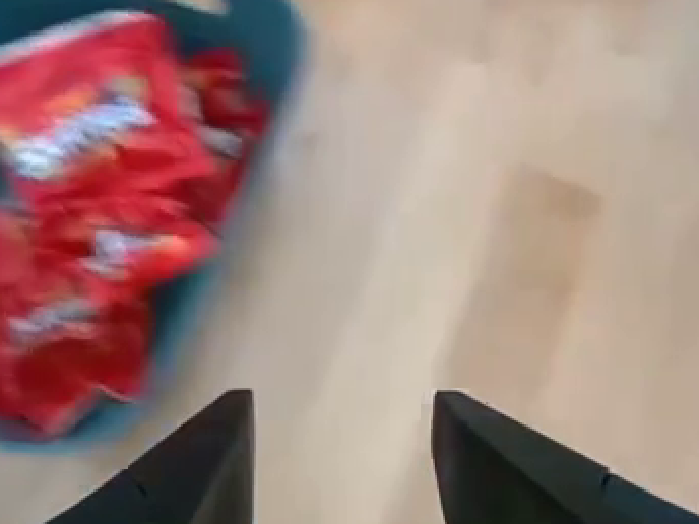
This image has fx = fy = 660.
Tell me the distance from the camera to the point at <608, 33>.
0.382m
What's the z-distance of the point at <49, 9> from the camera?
0.299m
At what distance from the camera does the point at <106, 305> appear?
0.253m
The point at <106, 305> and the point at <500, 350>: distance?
0.174m
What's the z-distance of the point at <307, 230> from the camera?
0.318m
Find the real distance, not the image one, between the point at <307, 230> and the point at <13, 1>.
0.165m
